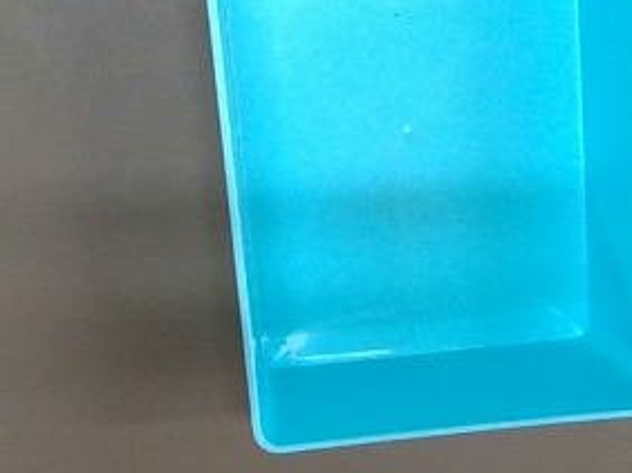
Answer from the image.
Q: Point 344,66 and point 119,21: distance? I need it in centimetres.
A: 14.3
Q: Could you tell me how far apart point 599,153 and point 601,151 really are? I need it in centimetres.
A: 0.2
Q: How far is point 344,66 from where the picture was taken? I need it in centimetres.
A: 54.8
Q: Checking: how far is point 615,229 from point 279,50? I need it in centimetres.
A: 23.2
